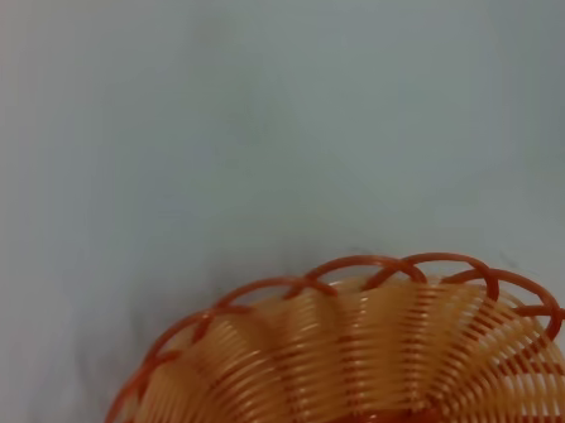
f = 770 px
(1) Guess how far point (x=181, y=268) is from the lens. Use metres. No need to be exact. Just the number.
Solution: 0.28
(2) Depth of point (x=210, y=322) from the viewer (metres)? No need to be exact. Just the number.
Solution: 0.26
(3) How far off is point (x=1, y=183) from whoever took this picture (metres)? No need to be exact. Just the number.
Solution: 0.28
